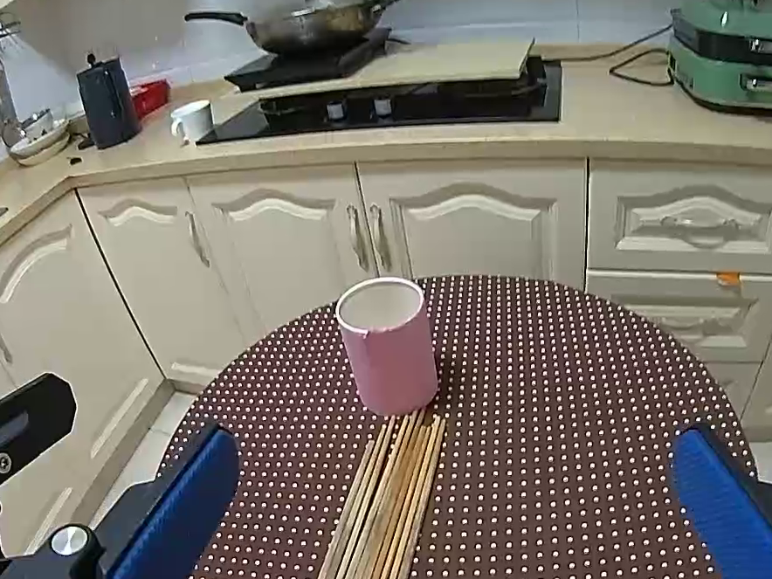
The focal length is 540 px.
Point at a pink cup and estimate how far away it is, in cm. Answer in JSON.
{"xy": [390, 364], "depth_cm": 46.4}
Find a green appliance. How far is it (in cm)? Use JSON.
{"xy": [734, 52], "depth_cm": 79.4}
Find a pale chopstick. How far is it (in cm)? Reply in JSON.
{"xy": [434, 451], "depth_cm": 46.1}
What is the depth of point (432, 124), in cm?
92.5
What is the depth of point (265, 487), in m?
0.44
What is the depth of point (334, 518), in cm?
41.1
